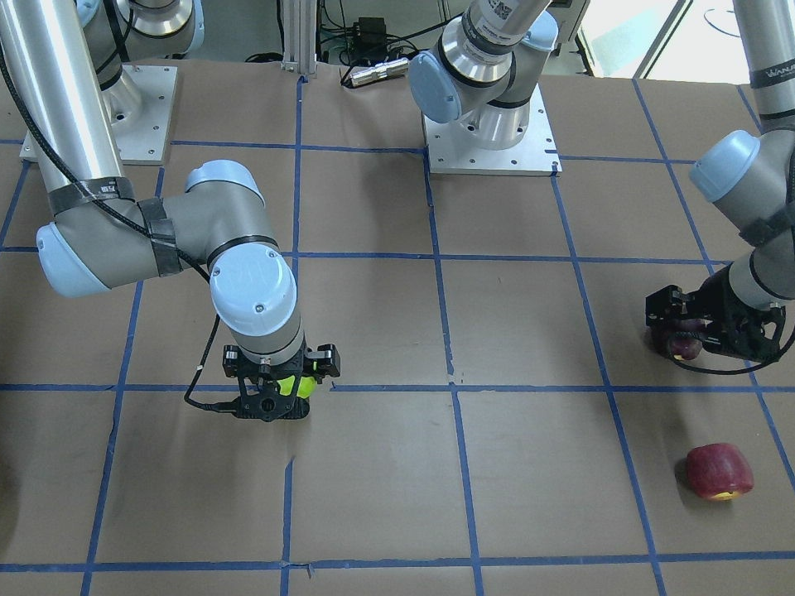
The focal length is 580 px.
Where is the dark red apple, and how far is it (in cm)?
(661, 336), 87.7 cm
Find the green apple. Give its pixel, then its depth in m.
(286, 383), 0.649 m
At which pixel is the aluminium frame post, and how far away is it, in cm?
(300, 17), 108.6 cm
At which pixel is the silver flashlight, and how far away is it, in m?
(380, 71), 1.186 m
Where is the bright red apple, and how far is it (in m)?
(719, 472), 0.755 m
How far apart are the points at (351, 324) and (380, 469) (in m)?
0.23
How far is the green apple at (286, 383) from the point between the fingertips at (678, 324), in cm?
61.9
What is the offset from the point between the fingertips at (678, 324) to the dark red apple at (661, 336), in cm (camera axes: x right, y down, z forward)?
-2.5, 1.8, 0.3
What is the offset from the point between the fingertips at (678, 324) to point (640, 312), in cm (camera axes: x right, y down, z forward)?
-2.1, -1.8, 7.1
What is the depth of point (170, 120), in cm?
110.0
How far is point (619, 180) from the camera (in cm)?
109.1
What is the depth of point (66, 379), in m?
0.84
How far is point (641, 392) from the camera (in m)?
0.87
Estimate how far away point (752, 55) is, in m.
0.67
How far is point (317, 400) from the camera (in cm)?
83.6
